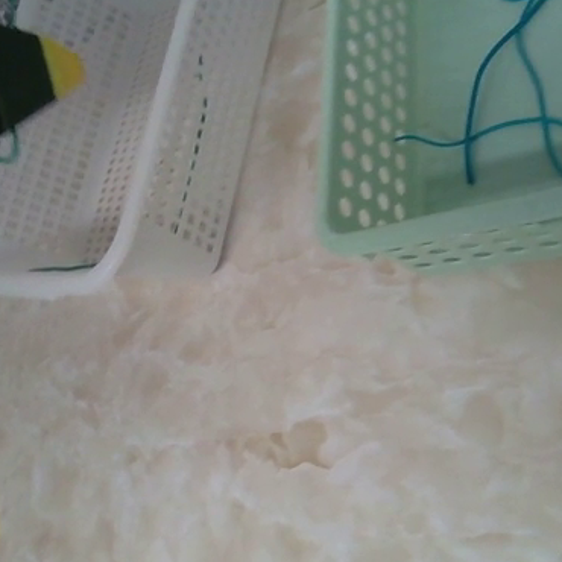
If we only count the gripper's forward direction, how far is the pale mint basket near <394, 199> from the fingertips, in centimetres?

22.5 centimeters.

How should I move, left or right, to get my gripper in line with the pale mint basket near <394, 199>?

Right.

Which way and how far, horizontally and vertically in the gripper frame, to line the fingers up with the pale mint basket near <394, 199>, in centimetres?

5.7 centimeters to the right, 2.5 centimeters down.

